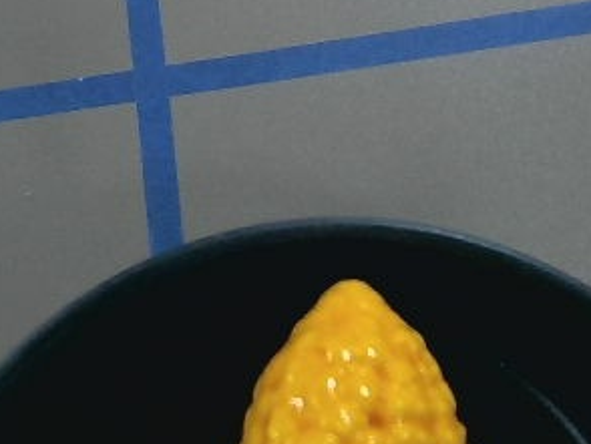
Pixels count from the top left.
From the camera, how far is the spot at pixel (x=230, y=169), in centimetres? 26.7 centimetres
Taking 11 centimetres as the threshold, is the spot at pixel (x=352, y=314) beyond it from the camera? Yes
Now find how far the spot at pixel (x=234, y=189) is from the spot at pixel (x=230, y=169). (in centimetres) 0.6 centimetres
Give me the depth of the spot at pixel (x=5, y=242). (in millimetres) 267 millimetres
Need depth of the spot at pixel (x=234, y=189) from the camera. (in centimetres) 26.6 centimetres
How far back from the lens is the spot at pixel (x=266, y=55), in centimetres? 27.3 centimetres
